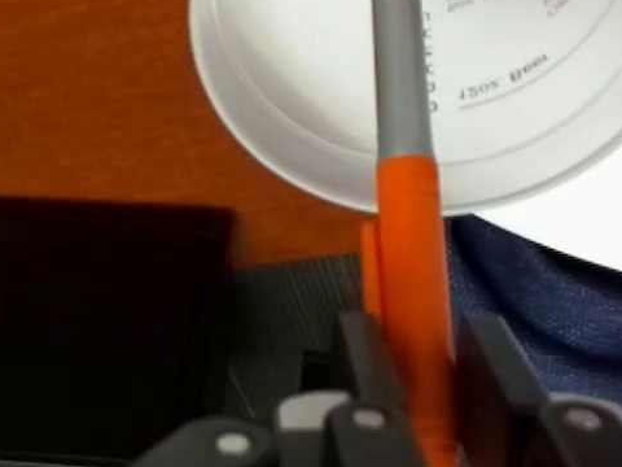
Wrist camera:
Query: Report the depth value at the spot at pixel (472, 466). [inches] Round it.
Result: I'd say 6 inches.
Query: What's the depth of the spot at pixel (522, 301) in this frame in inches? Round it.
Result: I'd estimate 20 inches.
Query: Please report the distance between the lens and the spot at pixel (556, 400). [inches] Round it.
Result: Roughly 5 inches.
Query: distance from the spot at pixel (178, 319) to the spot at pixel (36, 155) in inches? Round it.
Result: Close to 11 inches.
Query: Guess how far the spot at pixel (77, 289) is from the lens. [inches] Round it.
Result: The depth is 48 inches.
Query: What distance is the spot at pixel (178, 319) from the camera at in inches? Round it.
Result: Maybe 47 inches.
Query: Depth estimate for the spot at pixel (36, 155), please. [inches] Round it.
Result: About 49 inches.
